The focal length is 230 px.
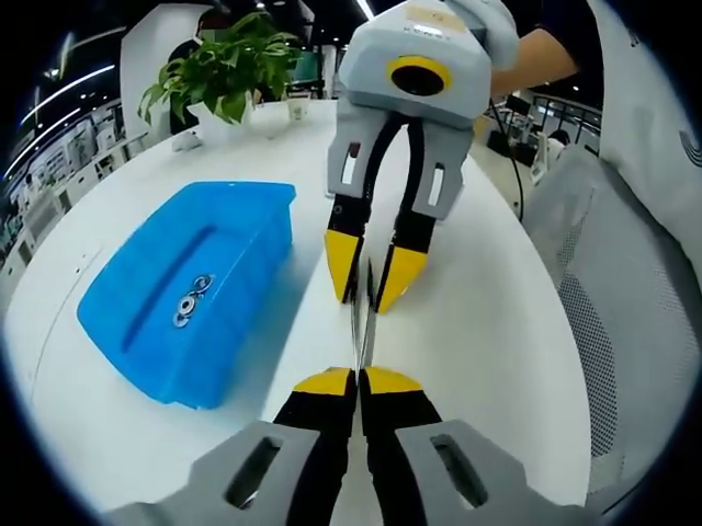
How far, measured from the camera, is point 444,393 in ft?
0.371

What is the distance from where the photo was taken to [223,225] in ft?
0.656

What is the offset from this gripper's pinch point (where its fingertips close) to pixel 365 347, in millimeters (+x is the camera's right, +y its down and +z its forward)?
(3, -8, 19)

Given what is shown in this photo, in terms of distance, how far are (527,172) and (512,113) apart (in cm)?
125.8

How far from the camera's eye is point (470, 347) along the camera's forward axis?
0.135 metres

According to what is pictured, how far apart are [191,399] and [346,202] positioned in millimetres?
135

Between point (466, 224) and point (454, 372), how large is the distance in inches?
7.07

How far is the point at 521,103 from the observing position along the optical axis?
271.9 cm

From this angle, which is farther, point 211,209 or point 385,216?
point 385,216

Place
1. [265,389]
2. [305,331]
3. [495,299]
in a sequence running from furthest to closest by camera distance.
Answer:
1. [495,299]
2. [305,331]
3. [265,389]

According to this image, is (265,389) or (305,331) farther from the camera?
(305,331)

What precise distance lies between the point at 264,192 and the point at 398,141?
42.4cm

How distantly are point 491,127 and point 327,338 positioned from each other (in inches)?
211.67

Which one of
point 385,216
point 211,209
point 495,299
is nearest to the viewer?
point 495,299

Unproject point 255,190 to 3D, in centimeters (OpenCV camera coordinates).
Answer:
(-8.1, -6.1, 17.0)

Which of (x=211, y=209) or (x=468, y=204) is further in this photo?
(x=468, y=204)

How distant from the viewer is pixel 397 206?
0.258 meters

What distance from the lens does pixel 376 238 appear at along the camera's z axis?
0.696 ft

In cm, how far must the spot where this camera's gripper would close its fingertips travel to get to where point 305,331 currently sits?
4.5

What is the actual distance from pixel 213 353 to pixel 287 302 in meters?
0.067

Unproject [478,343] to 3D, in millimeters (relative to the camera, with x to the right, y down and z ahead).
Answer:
(86, 55, 138)

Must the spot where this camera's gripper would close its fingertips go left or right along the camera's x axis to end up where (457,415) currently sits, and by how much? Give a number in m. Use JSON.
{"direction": "right", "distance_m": 0.056}

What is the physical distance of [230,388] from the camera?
0.348ft

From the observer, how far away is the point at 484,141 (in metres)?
3.878

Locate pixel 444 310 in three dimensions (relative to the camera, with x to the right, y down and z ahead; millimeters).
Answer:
(66, 34, 158)

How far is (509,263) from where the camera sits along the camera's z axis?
0.659 feet

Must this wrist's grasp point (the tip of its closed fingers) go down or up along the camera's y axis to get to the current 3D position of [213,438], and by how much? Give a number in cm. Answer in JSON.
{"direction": "down", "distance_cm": 3.7}
